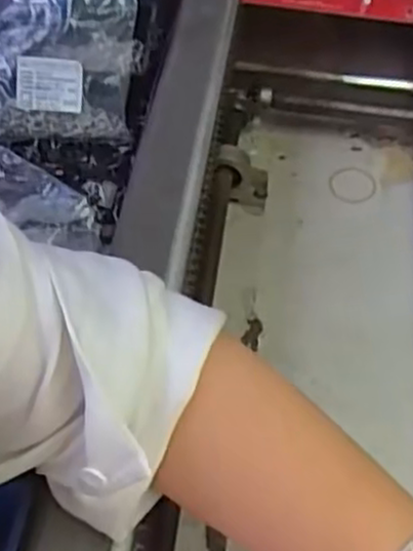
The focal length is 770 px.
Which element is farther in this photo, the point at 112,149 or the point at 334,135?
the point at 334,135

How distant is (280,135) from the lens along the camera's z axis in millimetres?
782

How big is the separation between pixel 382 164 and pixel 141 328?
47.0cm

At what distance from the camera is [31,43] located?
0.60m

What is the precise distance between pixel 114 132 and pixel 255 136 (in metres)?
0.19

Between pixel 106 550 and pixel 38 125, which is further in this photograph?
pixel 38 125

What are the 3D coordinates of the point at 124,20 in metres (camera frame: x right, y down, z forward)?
(-0.065, -0.203, 0.605)

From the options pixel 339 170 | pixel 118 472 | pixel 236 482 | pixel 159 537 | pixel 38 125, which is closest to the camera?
pixel 118 472

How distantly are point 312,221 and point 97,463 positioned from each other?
0.43 m

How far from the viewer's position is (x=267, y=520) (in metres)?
0.35

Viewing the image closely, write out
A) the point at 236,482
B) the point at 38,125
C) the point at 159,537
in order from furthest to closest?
the point at 38,125 > the point at 159,537 > the point at 236,482

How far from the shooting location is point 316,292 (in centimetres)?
63.9

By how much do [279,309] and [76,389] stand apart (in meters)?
0.32

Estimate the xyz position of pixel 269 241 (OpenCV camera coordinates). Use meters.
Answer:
(0.055, -0.030, 0.683)

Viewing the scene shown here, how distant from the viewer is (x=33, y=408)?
330mm

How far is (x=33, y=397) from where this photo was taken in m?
0.33

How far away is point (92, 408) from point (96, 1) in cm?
39.2

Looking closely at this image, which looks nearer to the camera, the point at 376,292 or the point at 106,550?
the point at 106,550

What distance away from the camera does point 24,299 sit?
0.32 m

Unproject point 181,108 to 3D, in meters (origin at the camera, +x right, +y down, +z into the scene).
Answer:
(-0.019, -0.131, 0.601)

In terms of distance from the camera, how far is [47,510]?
1.245ft

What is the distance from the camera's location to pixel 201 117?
1.920 ft

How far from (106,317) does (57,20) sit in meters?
0.35
